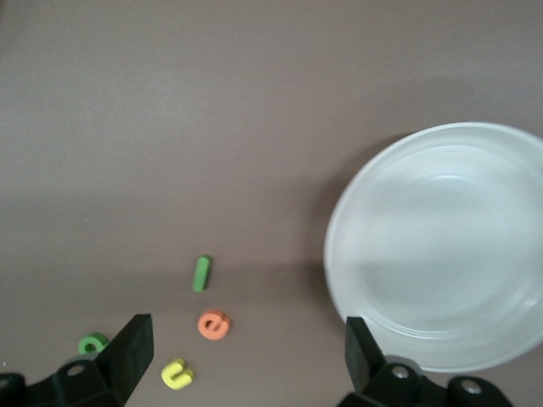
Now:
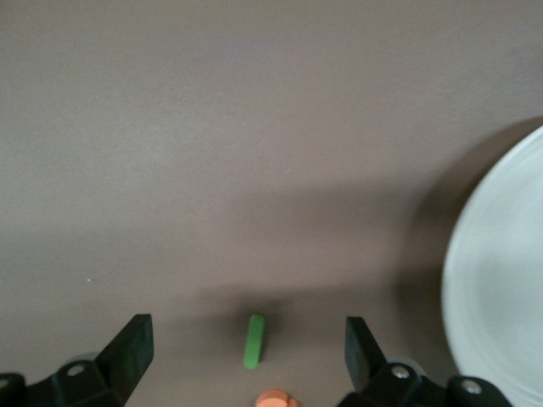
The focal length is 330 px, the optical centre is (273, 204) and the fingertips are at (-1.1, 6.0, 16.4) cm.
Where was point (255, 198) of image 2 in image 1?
[210, 173]
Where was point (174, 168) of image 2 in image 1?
[152, 145]
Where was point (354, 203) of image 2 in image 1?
[277, 185]
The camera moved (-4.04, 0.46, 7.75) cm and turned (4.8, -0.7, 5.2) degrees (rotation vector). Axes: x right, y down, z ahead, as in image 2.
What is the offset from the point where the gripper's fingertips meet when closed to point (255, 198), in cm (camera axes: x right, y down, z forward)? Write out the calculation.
Match in image 1: (210, 173)
Lens distortion: small
With the camera's turn undone = (210, 173) rotated by (-4.8, 0.7, -5.2) degrees = (213, 206)
Disparity in x = 213 - 255 = -42 px
Pixels from centre = 213 - 273 = -60 px
Depth = (focal length * move right - pixels from centre * move ahead) / disparity = (330 * (-4.04) - (-60) * 7.75) / (-42) = (-1333.2 - (-465)) / (-42) = -868.2 / (-42) = 20.7 cm
Right of the camera = (x - centre x) * depth / focal length = (255 - 273) * 20.7 / 330 = -1.1 cm
Down from the camera = (y - centre y) * depth / focal length = (198 - 204) * 20.7 / 330 = -0.4 cm
Offset = (right, down, depth) - fingertips = (-1.1, -0.4, 20.7) - (-1.1, 6.0, 16.4) = (0.0, -6.4, 4.3) cm
Between the fingers? no
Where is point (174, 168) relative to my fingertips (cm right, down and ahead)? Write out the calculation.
Match in image 1: (152, 145)
Lens distortion: small
With the camera's turn undone = (152, 145) rotated by (-4.8, 0.7, -5.2) degrees = (154, 184)
Disparity in x = 154 - 174 = -20 px
Pixels from centre = 154 - 273 = -119 px
Depth = (focal length * move right - pixels from centre * move ahead) / disparity = (330 * (-4.04) - (-119) * 7.75) / (-20) = (-1333.2 - (-922.25)) / (-20) = -410.95 / (-20) = 20.5 cm
Right of the camera = (x - centre x) * depth / focal length = (174 - 273) * 20.5 / 330 = -6.2 cm
Down from the camera = (y - centre y) * depth / focal length = (168 - 204) * 20.5 / 330 = -2.2 cm
Offset = (right, down, depth) - fingertips = (-6.2, -2.2, 20.5) - (-1.1, 6.0, 16.4) = (-5.1, -8.2, 4.1) cm
Between the fingers? no
